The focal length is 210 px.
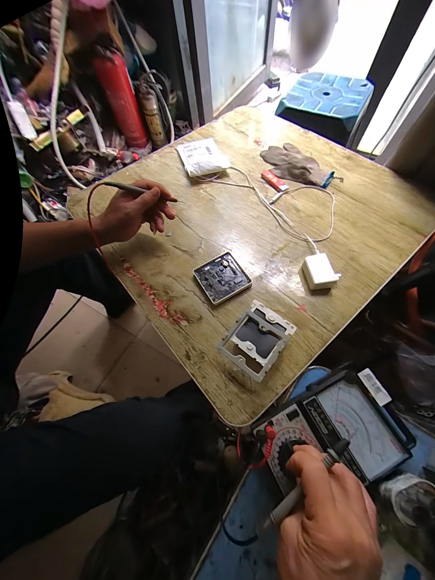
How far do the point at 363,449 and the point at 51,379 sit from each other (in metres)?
0.698

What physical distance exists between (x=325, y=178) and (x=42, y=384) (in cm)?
87.1

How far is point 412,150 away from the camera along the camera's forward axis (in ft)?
1.662

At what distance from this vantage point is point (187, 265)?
442mm

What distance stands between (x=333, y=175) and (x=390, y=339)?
0.417m

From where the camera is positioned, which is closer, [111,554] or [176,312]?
[176,312]

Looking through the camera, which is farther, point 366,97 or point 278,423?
point 366,97

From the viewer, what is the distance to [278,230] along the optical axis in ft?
1.546

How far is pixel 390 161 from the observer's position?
0.550m

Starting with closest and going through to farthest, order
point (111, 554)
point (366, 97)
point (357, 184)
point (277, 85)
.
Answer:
1. point (357, 184)
2. point (111, 554)
3. point (366, 97)
4. point (277, 85)

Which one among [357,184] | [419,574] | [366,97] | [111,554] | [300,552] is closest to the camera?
[300,552]

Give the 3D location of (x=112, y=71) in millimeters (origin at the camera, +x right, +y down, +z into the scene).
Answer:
(-480, -1004, 983)

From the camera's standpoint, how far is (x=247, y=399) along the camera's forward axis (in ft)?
1.075

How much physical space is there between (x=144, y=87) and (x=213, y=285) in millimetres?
1271

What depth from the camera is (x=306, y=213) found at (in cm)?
48.7

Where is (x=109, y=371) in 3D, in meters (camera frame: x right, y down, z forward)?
(-0.415, 0.316, 0.825)

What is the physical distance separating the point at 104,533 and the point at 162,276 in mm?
840

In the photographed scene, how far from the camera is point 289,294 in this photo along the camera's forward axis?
1.316ft

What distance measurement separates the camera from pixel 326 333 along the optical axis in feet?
1.196

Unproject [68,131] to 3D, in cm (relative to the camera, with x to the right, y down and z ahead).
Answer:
(-75.5, -80.0, 108.2)

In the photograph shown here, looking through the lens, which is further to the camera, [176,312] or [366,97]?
[366,97]

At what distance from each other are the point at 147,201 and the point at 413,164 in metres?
0.635

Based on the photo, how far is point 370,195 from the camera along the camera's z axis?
506mm
